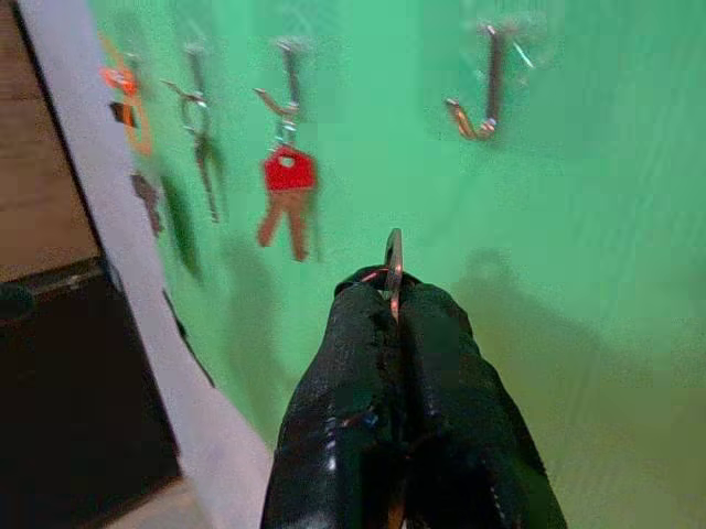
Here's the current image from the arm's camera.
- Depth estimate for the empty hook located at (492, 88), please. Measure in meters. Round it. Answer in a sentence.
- The depth at the empty hook located at (492, 88) is 0.11 m.
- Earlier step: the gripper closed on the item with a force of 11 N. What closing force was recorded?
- The recorded closing force was 11 N.
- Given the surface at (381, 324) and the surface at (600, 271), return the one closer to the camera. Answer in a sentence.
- Of the surface at (381, 324) and the surface at (600, 271), the lower depth value goes to the surface at (381, 324).
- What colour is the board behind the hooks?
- Green
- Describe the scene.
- A black gripper holds a thin metal item in front of an upright board with a row of metal hooks. Keys and key rings hang from some of the hooks, while the hook on the right is empty. A pale edge and a darker area are visible to the left.
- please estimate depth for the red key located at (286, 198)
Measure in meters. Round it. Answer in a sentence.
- Relative to the camera, the red key located at (286, 198) sits at a depth of 0.19 m.
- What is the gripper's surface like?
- The gripper's surface is dark and wrinkled, with some shiny highlights.
